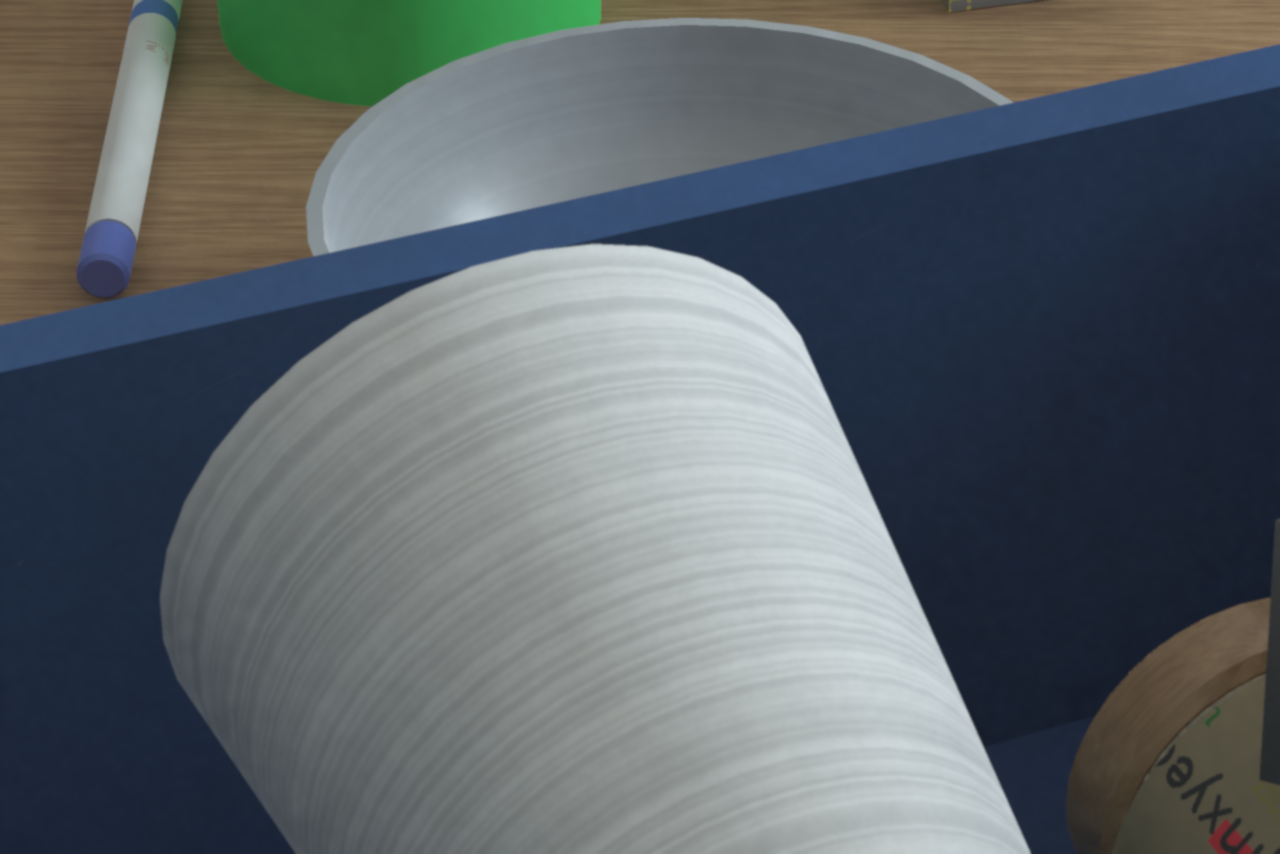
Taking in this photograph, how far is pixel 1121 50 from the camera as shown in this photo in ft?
2.691

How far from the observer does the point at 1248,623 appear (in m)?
0.542

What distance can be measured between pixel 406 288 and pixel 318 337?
1.4 centimetres

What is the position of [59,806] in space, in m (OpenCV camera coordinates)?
(-0.087, 0.057, 0.541)

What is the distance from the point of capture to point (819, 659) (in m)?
0.407

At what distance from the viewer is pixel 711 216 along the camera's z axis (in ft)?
1.742

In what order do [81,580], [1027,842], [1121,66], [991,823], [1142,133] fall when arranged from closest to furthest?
[991,823] < [81,580] < [1142,133] < [1027,842] < [1121,66]

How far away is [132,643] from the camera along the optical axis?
20.89 inches

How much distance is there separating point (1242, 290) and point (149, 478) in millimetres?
180

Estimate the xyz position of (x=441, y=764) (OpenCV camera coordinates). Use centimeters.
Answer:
(-2.2, 3.8, 40.7)

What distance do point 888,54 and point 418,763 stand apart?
337mm

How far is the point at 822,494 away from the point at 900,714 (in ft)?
0.114

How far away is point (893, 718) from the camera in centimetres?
40.6

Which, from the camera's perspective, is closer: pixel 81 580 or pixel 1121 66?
pixel 81 580

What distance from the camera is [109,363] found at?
0.503 metres

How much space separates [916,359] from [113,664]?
0.131 metres

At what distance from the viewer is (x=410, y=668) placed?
413 millimetres

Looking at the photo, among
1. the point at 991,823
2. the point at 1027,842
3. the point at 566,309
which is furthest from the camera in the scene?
the point at 1027,842

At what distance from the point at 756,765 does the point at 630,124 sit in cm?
35.3

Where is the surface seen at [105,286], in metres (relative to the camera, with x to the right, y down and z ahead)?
(-0.108, -0.028, 0.734)

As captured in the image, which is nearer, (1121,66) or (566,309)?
(566,309)

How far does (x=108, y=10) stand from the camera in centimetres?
84.0
